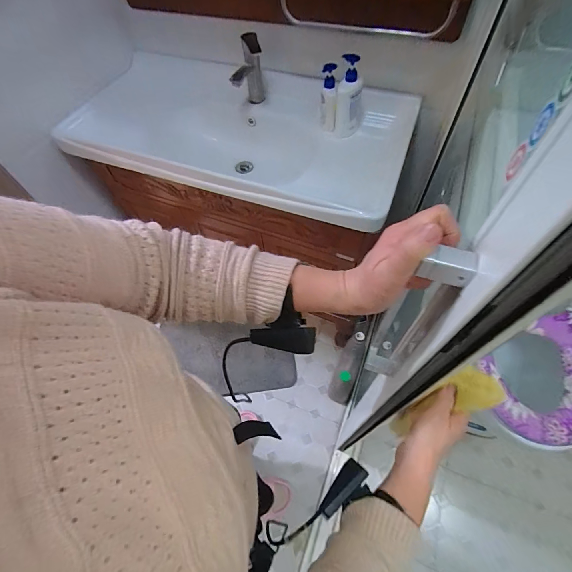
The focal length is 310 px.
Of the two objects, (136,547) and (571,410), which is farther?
(571,410)

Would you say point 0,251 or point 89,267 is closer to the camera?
point 0,251

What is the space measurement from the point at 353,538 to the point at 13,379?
1.063 feet

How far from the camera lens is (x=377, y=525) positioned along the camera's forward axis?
31.6 cm

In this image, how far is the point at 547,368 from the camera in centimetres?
103.5

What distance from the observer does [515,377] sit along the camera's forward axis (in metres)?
1.092

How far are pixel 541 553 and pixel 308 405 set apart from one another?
86.6cm

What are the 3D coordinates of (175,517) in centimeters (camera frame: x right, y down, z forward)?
(-6.8, 14.2, 19.3)

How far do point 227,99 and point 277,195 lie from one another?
1.686 ft

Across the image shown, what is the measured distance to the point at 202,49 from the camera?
102.9 centimetres

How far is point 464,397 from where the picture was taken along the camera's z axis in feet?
1.387

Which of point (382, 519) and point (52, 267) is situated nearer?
point (52, 267)

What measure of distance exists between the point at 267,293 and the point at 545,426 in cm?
93.2

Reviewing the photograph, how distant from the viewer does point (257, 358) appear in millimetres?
1362

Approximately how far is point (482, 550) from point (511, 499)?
0.206 metres

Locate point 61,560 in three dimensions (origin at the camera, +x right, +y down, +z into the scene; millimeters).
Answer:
(-101, 123, 141)

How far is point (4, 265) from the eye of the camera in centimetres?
18.7

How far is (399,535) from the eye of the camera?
31.1 cm

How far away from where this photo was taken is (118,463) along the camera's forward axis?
7.49 inches

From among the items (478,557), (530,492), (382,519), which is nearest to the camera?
(382,519)

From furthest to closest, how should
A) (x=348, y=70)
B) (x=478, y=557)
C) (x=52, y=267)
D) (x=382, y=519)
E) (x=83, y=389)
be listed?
(x=478, y=557)
(x=348, y=70)
(x=382, y=519)
(x=52, y=267)
(x=83, y=389)

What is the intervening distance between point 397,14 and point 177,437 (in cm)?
95.3

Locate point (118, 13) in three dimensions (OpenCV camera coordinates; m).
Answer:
(-0.527, -0.856, 0.988)
